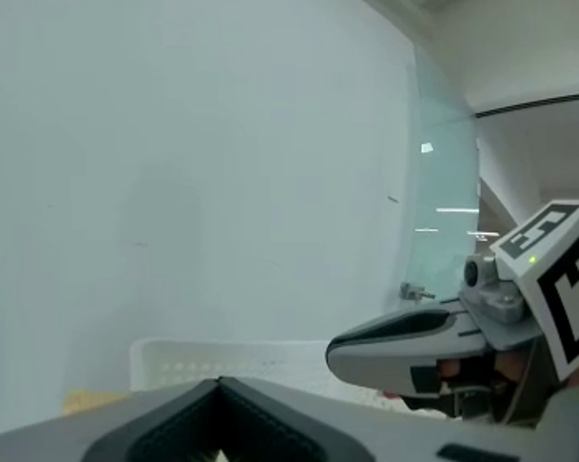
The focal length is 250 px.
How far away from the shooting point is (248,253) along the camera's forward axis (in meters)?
0.818

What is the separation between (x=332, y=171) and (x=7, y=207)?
1.112 metres

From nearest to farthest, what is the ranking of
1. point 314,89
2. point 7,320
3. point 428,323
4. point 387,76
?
point 428,323
point 7,320
point 314,89
point 387,76

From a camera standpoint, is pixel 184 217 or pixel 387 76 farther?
pixel 387 76

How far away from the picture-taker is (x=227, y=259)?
2.551ft

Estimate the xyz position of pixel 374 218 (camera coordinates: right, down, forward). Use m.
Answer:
(0.387, -0.058, 1.157)

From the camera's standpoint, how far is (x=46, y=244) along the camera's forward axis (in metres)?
0.470

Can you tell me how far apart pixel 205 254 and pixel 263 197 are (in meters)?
0.275

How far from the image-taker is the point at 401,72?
4.238ft

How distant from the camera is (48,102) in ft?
1.487

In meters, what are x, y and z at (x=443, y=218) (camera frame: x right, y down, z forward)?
(0.879, -0.080, 1.392)

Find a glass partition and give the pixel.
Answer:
(445, 189)

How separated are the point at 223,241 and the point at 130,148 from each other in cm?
40.6

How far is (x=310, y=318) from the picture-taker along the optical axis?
0.985 m

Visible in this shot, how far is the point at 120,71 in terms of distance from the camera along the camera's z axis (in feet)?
1.857

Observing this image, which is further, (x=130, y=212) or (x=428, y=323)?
(x=130, y=212)

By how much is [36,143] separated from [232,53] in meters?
0.692

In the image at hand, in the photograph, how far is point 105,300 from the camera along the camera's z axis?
56.5 centimetres
